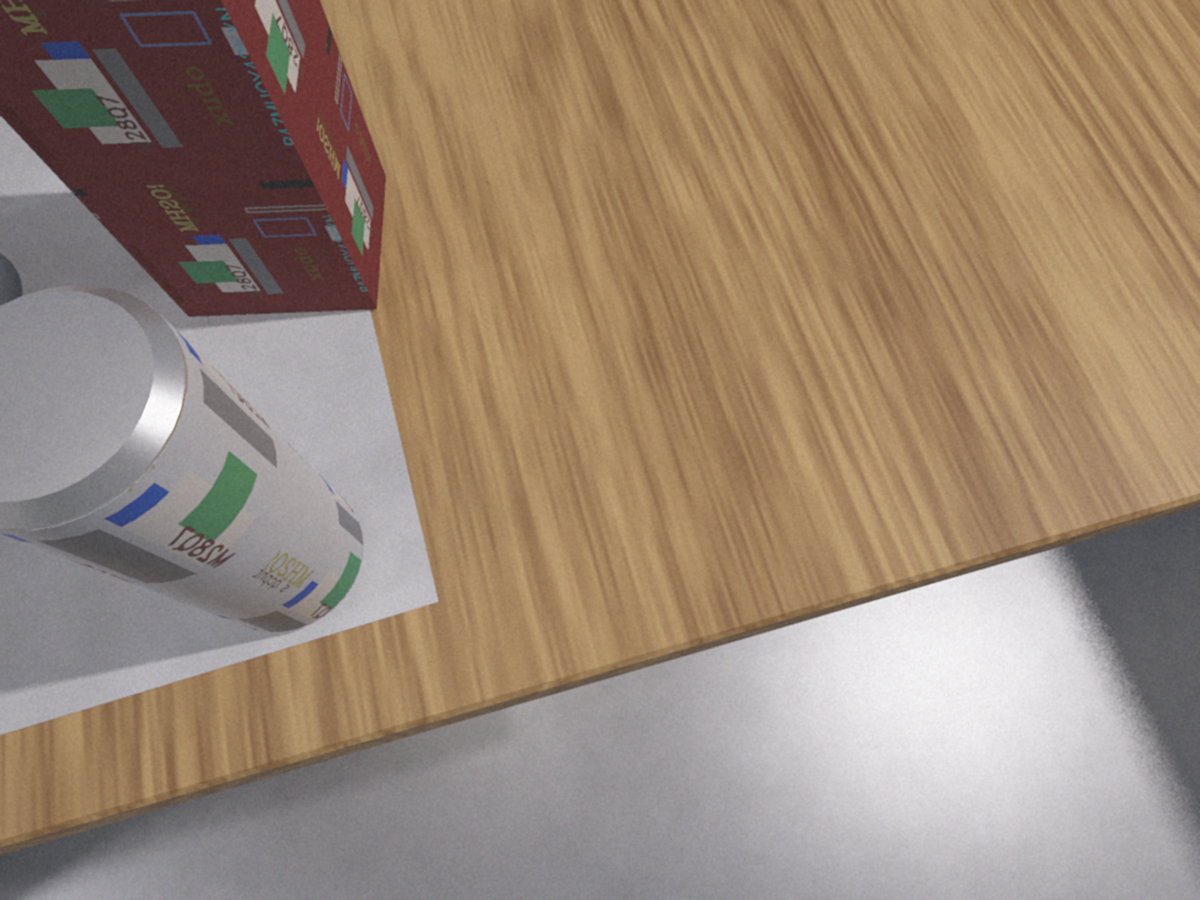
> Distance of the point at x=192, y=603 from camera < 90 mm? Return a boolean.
False
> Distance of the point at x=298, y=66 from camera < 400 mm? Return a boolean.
True
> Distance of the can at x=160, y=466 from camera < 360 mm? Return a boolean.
True
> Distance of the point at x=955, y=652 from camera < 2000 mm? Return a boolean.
True
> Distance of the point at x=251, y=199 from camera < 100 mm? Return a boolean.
False
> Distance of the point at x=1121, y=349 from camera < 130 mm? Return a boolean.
False
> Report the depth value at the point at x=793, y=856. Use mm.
916
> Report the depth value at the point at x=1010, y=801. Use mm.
935
